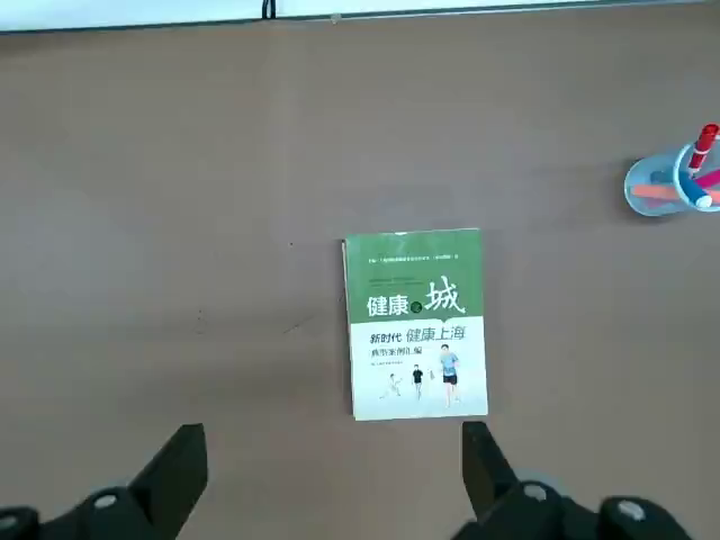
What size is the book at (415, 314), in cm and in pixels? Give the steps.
True size ~ 23.9 cm
Opposite edges: (411, 231), (420, 416)
Size in the image = sqrt((420 - 411)**2 + (416 - 231)**2) = 185 px
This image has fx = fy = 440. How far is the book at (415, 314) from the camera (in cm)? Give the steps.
Depth = focal length * true size / size in the image = 440 * 23.9 / 185 = 56.8 cm
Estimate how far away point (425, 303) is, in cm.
56.0
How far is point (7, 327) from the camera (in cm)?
58.8
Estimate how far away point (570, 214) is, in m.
0.60
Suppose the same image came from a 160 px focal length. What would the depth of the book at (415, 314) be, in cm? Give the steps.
Depth = focal length * true size / size in the image = 160 * 23.9 / 185 = 20.7 cm
